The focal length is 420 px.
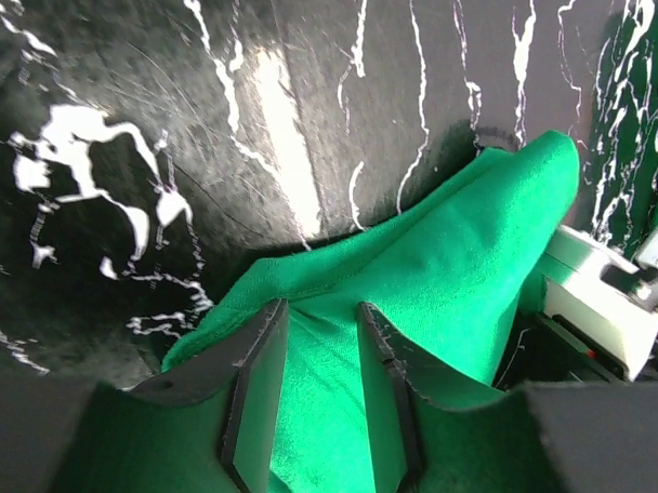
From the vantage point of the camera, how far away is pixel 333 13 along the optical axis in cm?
13.2

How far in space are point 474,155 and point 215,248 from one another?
131 millimetres

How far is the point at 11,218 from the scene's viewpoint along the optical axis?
98 millimetres

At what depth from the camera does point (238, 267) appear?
0.464 feet

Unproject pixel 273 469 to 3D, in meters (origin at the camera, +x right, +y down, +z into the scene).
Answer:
(-0.019, 0.074, 0.138)

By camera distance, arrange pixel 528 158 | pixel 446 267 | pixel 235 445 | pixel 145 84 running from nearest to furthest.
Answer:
1. pixel 235 445
2. pixel 145 84
3. pixel 446 267
4. pixel 528 158

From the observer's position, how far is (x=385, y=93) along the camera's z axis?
0.509ft

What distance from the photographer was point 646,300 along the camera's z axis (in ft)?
0.609

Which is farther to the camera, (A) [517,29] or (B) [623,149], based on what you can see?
(B) [623,149]

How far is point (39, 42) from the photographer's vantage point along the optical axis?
91mm

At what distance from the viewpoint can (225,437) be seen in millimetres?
58

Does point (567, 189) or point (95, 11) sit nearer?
point (95, 11)

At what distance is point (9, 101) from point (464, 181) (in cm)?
16.1

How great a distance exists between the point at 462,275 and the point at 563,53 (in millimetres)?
143

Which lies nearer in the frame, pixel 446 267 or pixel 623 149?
pixel 446 267

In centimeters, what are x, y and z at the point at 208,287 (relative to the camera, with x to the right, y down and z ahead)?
(-3.9, 1.3, 13.7)

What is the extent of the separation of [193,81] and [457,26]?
10.9 cm

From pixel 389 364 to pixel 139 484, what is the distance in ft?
0.190

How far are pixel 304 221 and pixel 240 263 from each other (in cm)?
2.8

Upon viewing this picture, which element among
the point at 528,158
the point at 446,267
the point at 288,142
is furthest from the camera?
the point at 528,158

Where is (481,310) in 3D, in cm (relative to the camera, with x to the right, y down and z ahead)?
(6.0, 2.5, 16.5)

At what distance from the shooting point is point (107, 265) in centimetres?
11.5

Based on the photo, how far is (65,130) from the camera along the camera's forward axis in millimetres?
99
